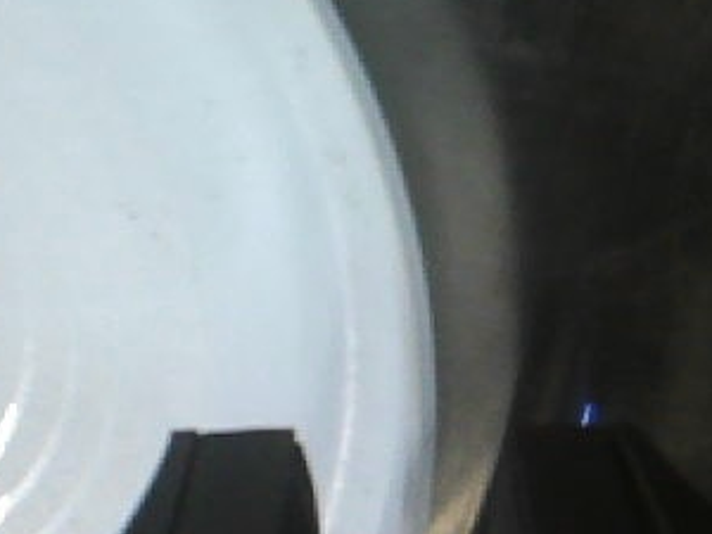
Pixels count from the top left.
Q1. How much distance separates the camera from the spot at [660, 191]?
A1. It's 13.9 cm away.

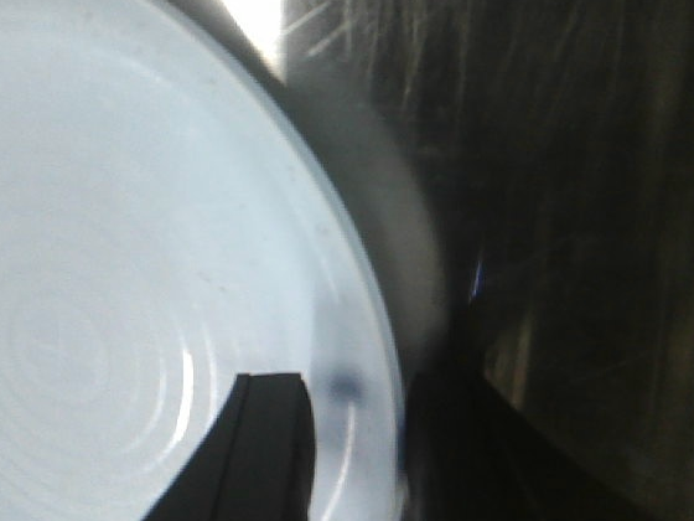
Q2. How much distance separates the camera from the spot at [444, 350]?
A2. It's 12.6 cm away.

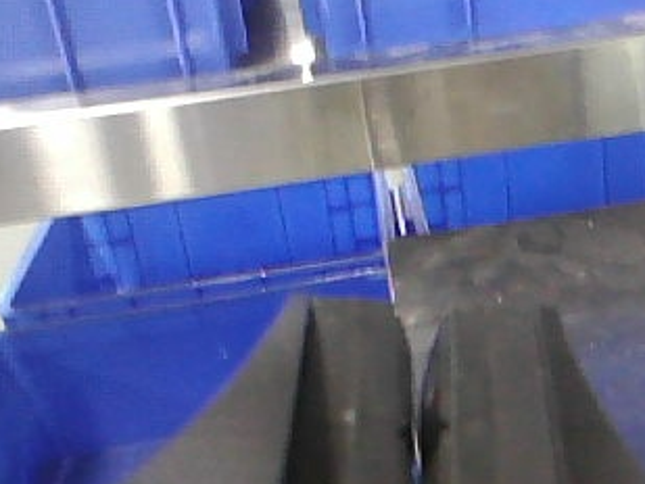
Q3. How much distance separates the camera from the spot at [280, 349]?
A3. It's 10.4 cm away.

